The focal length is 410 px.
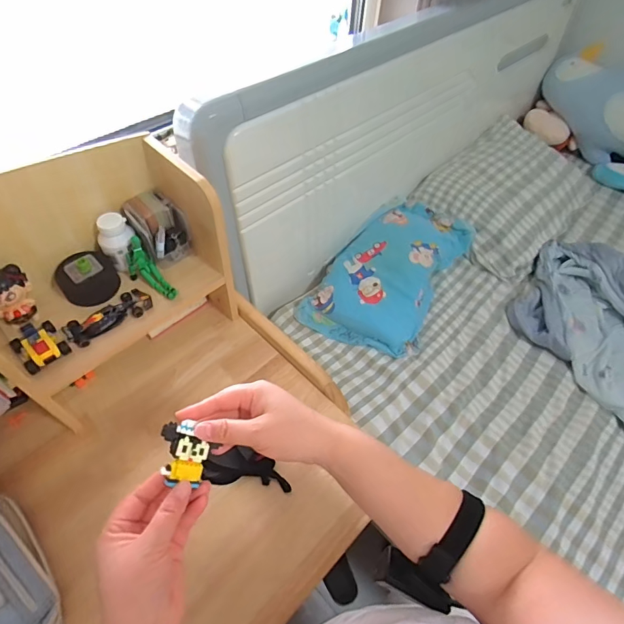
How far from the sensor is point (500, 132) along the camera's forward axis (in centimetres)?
138.7

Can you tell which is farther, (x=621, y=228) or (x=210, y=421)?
(x=621, y=228)

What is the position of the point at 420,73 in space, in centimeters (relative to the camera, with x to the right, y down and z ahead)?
(33.7, -74.1, 128.2)

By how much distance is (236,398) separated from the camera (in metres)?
0.386

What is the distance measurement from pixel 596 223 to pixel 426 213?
598 millimetres

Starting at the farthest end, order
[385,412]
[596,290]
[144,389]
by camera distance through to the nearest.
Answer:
[596,290] → [385,412] → [144,389]

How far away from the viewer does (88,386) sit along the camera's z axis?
2.272ft

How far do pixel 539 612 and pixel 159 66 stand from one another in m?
1.557

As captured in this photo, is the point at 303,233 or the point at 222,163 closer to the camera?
the point at 222,163

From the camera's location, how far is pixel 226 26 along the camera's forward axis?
4.121ft

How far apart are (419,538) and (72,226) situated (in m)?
0.613

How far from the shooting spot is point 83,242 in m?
0.640

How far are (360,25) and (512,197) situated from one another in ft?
2.083

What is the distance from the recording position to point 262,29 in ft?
4.103

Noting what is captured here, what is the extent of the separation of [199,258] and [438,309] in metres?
0.623

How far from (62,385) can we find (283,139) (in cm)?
55.6

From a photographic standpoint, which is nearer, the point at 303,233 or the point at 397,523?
the point at 397,523

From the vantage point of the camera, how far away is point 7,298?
22.00 inches

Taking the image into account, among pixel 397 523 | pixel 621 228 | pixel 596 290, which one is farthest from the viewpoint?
pixel 621 228

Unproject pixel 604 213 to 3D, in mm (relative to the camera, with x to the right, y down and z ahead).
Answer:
(974, -327, 1372)

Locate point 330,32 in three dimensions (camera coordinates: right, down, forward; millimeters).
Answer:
(53, -800, 1179)

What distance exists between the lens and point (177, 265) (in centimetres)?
69.9

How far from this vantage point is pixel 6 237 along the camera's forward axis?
0.558 metres
